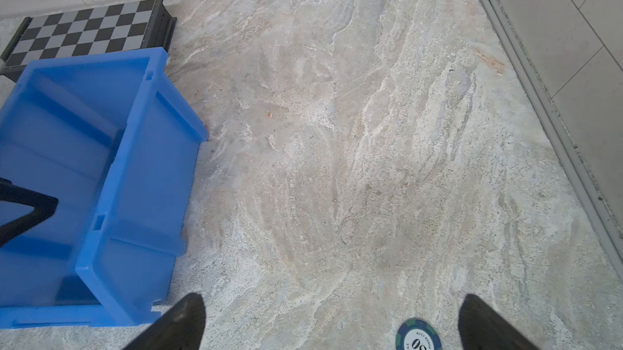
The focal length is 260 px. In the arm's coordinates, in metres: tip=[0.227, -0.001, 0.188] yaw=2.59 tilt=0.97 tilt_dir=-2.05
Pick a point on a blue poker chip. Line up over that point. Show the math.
Blue poker chip: pixel (418, 345)
Going straight down, the gripper lands at: (346, 303)
Offset right in the image ≈ 0.064 m
Offset up in the image ≈ -0.032 m
Image right, in the arm's axes = (cos(yaw), sin(yaw)) = (cos(2.59), sin(2.59)) = (-0.852, 0.524)
Image up, in the arm's axes = (-sin(yaw), cos(yaw)) = (-0.524, -0.852)
Move = offset right · image right + offset up · image up = 0.064 · (-0.852, 0.524) + (-0.032) · (-0.524, -0.852) = (-0.038, 0.061) m
Goal = tip + move = (0.227, -0.001) + (-0.038, 0.061) = (0.189, 0.060) m
Length of the move = √((-0.038)² + 0.061²) = 0.072 m
Lined up before moving (within 0.02 m)? 0.072 ≥ 0.02, so no
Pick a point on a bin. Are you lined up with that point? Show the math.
Bin: pixel (135, 170)
Going straight down, the gripper lands at: (346, 303)
Offset right in the image ≈ -0.191 m
Offset up in the image ≈ 0.103 m
Image right, in the arm's axes = (cos(yaw), sin(yaw)) = (cos(2.59), sin(2.59)) = (-0.852, 0.524)
Image up, in the arm's axes = (-sin(yaw), cos(yaw)) = (-0.524, -0.852)
Move = offset right · image right + offset up · image up = -0.191 · (-0.852, 0.524) + 0.103 · (-0.524, -0.852) = (0.109, -0.188) m
Goal = tip + move = (0.227, -0.001) + (0.109, -0.188) = (0.336, -0.189) m
Length of the move = √(0.109² + (-0.188)²) = 0.217 m
Lined up (within 0.02 m)? 0.217 ≥ 0.02, so no
